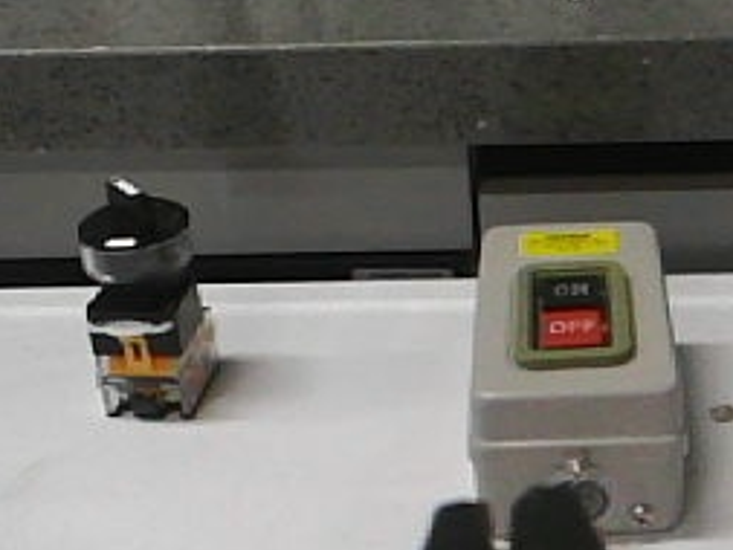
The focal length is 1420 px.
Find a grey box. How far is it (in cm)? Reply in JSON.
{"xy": [577, 377], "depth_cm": 38.3}
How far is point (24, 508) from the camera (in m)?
0.425
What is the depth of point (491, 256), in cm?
45.1
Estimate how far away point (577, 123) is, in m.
0.502
